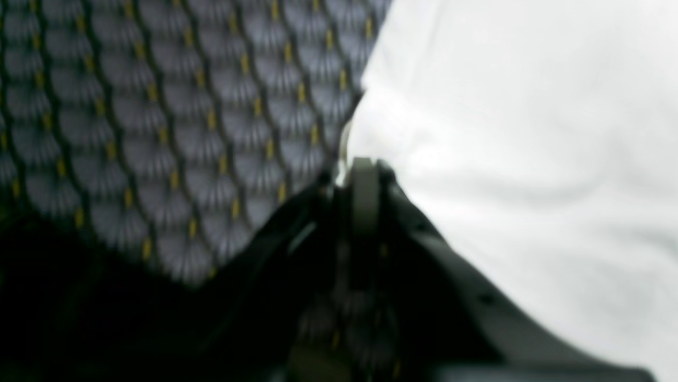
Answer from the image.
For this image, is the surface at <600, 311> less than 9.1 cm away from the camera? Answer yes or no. no
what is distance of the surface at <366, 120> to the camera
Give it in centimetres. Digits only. 19.5
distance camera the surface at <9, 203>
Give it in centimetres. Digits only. 17.6
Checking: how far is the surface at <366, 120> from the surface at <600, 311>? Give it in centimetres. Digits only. 17.7
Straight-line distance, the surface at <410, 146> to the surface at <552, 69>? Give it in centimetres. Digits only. 12.1
